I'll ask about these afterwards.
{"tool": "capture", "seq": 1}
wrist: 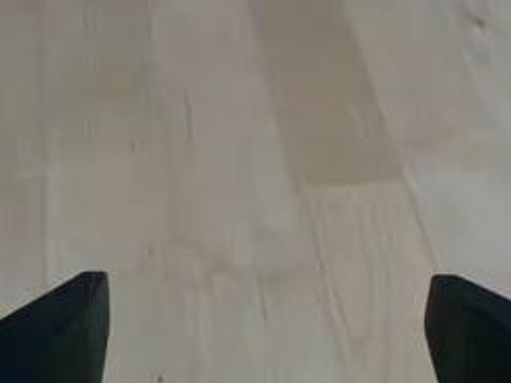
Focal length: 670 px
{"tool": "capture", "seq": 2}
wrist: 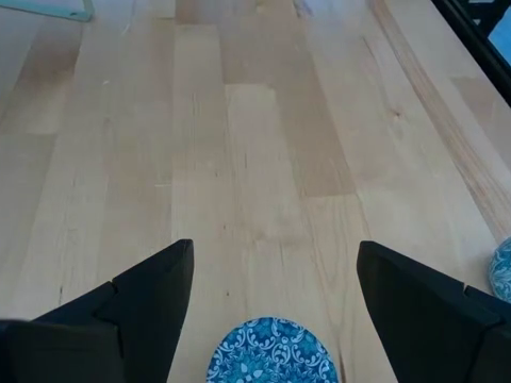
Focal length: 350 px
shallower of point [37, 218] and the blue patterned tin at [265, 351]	blue patterned tin at [265, 351]
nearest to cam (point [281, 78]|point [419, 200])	point [419, 200]
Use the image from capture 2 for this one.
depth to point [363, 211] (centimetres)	27
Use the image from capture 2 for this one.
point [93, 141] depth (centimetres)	28
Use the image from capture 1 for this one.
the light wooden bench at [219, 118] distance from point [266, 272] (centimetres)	7
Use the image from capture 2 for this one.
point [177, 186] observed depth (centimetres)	26
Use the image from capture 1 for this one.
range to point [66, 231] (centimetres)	24
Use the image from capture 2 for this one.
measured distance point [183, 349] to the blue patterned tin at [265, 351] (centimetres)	6
